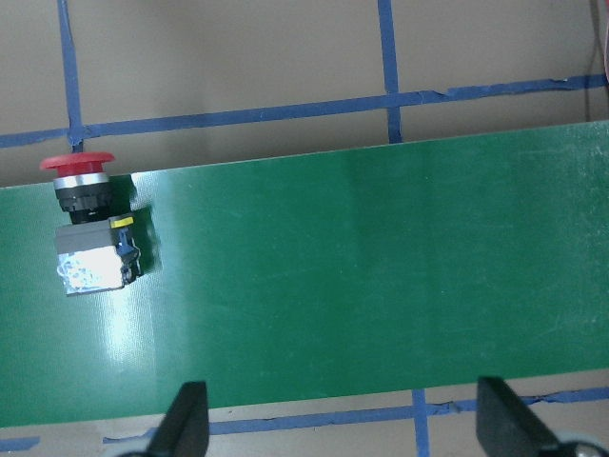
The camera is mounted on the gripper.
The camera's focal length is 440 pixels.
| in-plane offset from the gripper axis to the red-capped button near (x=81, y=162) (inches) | 5.7 to the left; 3.3 up |
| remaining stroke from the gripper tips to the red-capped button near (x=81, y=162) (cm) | 10.8 |
